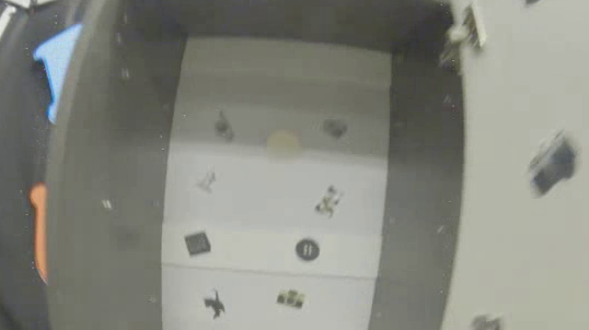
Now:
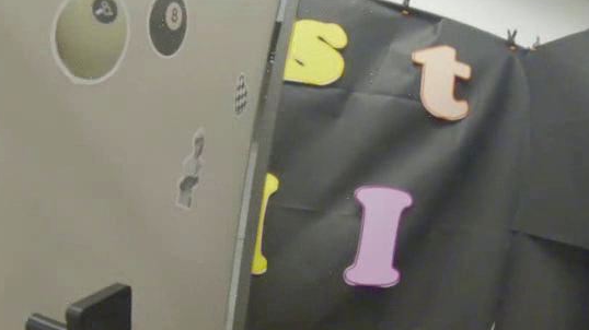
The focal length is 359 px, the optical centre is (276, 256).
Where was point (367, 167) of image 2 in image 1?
hidden
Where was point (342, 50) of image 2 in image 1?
hidden
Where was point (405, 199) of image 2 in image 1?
hidden
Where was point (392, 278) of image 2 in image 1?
hidden
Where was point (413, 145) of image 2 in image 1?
hidden
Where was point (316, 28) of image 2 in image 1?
hidden
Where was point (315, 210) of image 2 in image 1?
hidden
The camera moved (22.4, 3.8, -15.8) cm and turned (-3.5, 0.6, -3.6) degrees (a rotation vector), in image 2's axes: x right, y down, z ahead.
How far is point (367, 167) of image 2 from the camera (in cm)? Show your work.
Match in image 1: hidden, so can't triangulate
Depth ≈ 87.1 cm
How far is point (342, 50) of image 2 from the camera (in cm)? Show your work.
Match in image 1: hidden, so can't triangulate
Depth ≈ 79.8 cm
